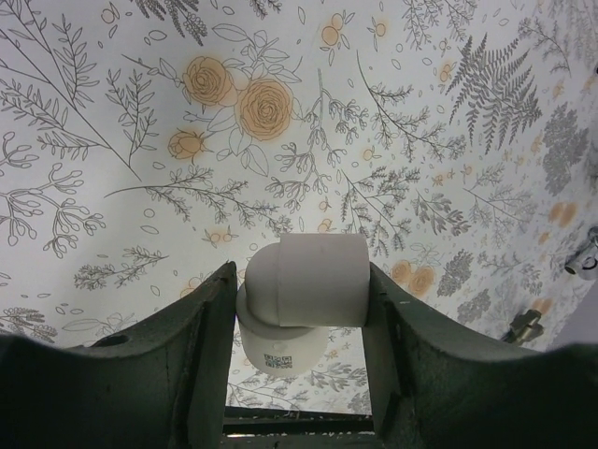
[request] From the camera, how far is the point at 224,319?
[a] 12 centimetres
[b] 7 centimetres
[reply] a
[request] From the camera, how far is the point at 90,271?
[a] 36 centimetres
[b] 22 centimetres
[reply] b
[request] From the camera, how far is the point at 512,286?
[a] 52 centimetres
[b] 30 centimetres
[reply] a
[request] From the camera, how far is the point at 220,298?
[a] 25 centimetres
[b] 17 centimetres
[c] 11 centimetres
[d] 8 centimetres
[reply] c
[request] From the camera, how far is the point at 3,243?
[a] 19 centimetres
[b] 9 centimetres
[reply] a
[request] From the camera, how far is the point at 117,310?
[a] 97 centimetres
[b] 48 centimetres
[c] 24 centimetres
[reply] c
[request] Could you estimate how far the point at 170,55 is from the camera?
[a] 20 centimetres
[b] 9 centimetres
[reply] a
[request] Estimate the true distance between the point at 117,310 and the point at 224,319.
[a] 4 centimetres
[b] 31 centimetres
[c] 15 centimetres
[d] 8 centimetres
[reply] c
